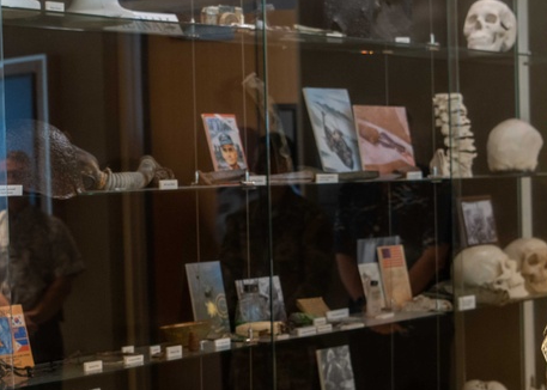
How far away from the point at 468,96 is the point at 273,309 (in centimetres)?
117

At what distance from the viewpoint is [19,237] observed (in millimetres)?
2638

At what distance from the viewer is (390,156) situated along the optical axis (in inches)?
143

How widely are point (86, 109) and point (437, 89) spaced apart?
4.52ft

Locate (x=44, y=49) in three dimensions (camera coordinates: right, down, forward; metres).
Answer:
(-0.58, -0.37, 2.72)

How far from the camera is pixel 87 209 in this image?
280 cm

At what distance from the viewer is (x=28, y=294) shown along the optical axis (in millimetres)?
2681

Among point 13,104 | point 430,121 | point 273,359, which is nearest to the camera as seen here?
point 13,104

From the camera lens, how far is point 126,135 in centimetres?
293

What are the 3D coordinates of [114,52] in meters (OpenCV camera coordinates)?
(-0.42, -0.38, 2.88)

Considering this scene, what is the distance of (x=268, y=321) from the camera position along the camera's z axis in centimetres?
310

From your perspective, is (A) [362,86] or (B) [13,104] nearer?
(B) [13,104]

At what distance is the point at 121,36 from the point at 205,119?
13.3 inches

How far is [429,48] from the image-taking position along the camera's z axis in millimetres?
3706

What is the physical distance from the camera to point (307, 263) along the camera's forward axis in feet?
11.2

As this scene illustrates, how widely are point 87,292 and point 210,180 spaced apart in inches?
18.2

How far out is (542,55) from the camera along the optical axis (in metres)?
4.09

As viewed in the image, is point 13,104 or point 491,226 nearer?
point 13,104

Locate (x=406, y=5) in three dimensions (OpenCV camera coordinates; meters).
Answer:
(0.43, -0.62, 3.65)

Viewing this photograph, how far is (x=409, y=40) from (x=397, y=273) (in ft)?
2.53

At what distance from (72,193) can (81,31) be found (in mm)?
427

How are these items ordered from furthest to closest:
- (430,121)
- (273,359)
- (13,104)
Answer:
1. (430,121)
2. (273,359)
3. (13,104)

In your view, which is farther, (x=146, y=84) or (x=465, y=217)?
(x=465, y=217)
